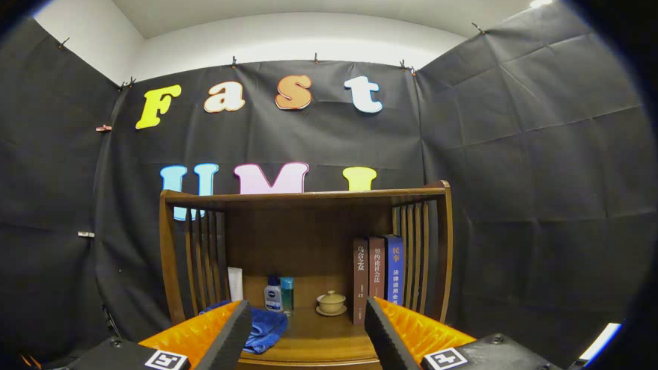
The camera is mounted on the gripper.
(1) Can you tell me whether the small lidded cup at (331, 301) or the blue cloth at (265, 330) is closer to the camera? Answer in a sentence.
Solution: Of the small lidded cup at (331, 301) and the blue cloth at (265, 330), the shallower in depth is the blue cloth.
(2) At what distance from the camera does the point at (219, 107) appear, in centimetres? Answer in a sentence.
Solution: The distance from the camera to the point at (219, 107) is 117.8 cm.
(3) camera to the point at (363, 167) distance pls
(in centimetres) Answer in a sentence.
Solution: The point at (363, 167) appears at a camera distance of 117.2 cm.
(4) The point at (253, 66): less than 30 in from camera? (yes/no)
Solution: No
